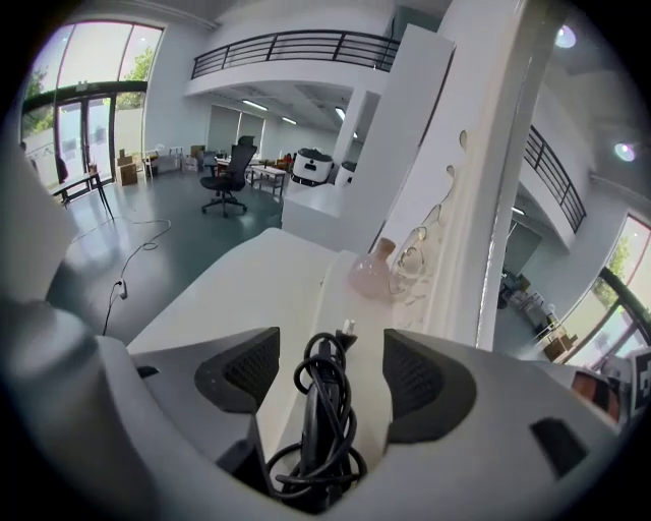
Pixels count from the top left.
depth of the pink bottle at pixel (373, 274)
Report lengths in meters. Number only. Answer: 0.278
Which one is closer to the lens, pixel (453, 149) or pixel (395, 133), in this image? Answer: pixel (453, 149)
how far is it pixel (337, 289) to the pink bottle at pixel (373, 274)
Report lengths in meters. Number only. Answer: 0.075
